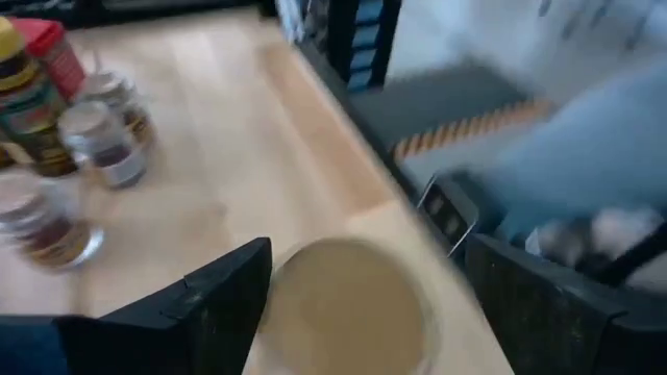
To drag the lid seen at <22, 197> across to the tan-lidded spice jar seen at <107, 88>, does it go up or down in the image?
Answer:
Up
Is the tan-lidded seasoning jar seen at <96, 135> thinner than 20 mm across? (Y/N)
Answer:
N
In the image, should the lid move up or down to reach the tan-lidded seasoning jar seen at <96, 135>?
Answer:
Up
